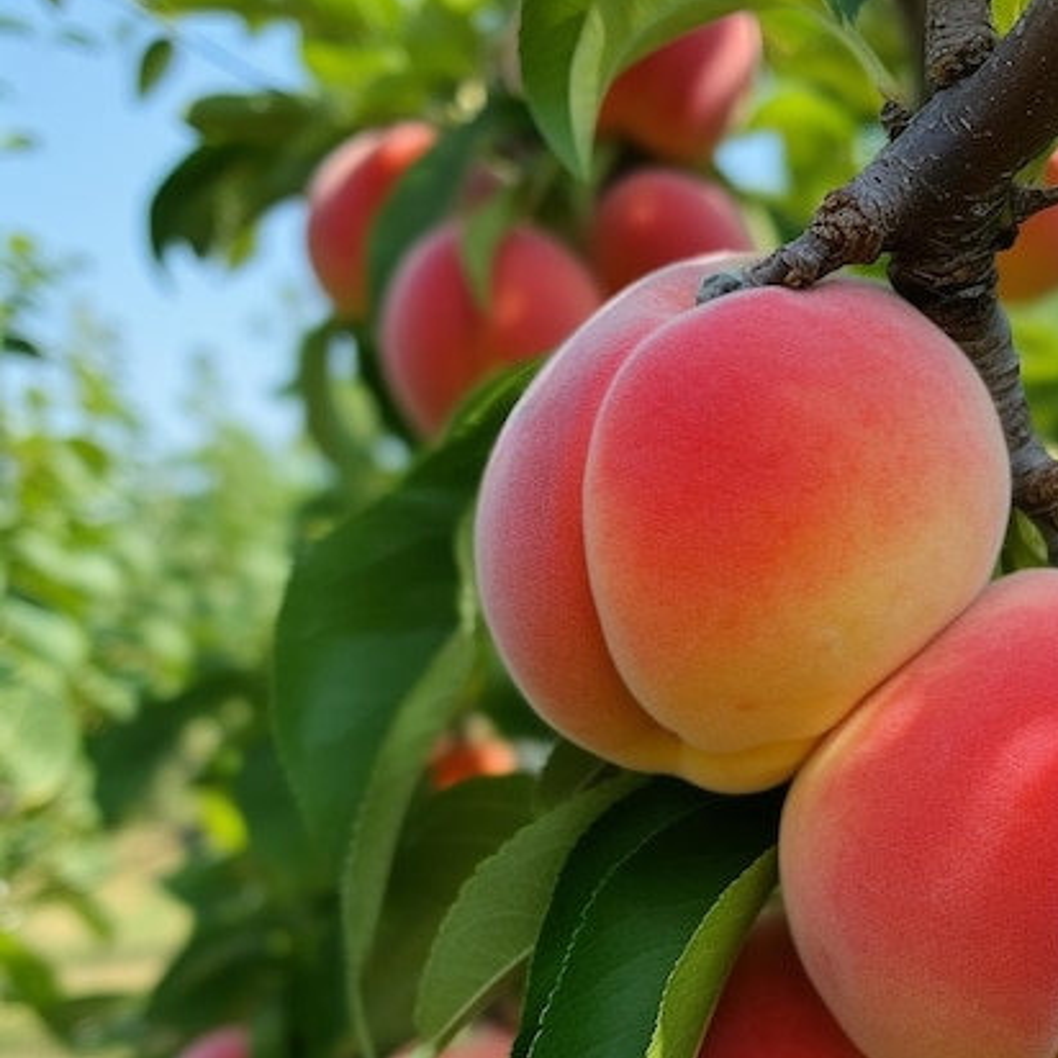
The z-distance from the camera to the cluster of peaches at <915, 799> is 317 millimeters.
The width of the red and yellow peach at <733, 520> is 78 millimeters.
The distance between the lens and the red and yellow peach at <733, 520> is 317 millimeters.
